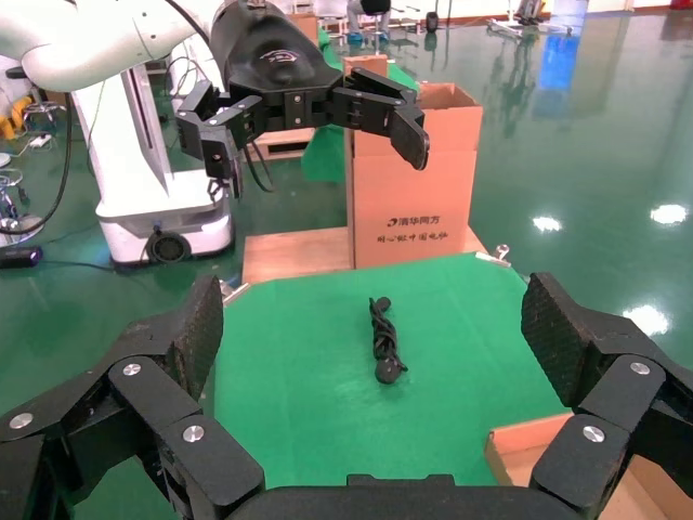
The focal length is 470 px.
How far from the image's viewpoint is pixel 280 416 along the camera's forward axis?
2.274 ft

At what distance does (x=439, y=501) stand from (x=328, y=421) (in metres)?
0.65

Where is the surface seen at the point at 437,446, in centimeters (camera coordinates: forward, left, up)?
(64.1, -12.5, -25.5)

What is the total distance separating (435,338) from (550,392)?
200mm

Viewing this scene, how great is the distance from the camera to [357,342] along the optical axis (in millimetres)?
821

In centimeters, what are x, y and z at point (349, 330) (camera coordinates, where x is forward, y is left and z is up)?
(84.8, -0.5, -12.7)

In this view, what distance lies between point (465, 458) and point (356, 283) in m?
0.43

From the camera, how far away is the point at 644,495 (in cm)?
56.6

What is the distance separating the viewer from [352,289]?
952 millimetres

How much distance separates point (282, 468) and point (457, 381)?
29.6cm

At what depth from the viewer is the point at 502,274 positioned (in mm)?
976

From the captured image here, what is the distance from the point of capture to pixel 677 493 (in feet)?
1.75

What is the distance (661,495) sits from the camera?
55.2 cm

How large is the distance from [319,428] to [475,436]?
219 mm

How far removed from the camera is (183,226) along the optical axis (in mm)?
2246

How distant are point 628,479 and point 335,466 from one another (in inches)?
14.57

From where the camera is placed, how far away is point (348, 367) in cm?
77.3

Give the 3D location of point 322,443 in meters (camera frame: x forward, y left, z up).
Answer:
(0.653, 0.034, -0.255)
